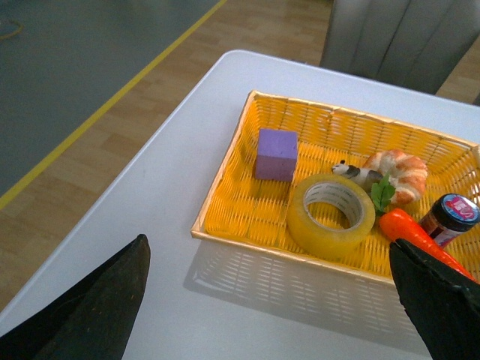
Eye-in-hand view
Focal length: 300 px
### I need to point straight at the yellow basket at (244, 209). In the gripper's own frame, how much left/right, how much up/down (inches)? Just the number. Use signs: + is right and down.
(-0.1, 7.5)

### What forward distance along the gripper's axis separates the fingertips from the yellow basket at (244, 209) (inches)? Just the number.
11.6

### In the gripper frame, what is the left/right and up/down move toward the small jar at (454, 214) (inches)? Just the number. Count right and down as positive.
(10.0, 5.6)

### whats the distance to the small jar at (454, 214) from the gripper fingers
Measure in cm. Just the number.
36.2

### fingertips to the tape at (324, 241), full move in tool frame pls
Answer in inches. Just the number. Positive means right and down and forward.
(3.8, 7.0, 8.2)

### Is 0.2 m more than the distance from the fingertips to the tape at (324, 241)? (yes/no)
no

